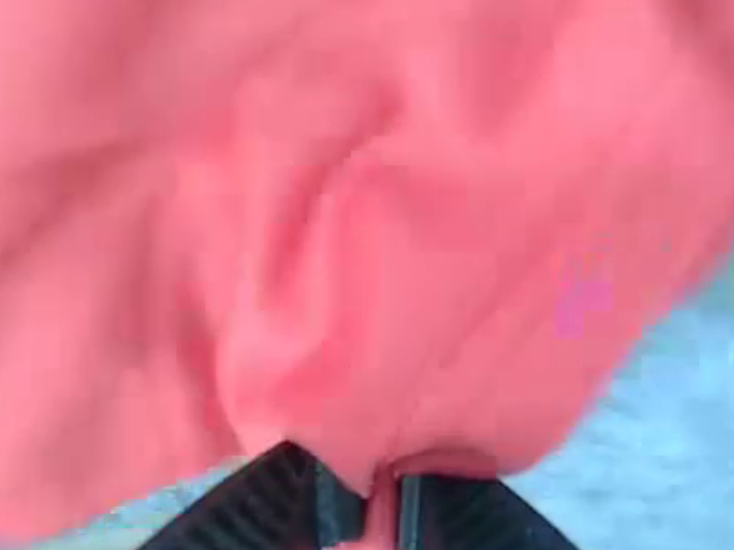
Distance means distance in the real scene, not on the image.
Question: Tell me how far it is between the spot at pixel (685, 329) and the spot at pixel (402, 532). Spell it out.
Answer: Seven centimetres

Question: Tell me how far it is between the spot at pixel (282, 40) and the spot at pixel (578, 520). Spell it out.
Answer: Thirteen centimetres

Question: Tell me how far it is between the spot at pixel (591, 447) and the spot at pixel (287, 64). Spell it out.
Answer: Eleven centimetres

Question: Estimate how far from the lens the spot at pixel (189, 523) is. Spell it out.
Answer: Eleven centimetres

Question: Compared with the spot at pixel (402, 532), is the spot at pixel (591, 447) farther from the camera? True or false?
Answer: True

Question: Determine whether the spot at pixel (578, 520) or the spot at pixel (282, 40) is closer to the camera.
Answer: The spot at pixel (282, 40)

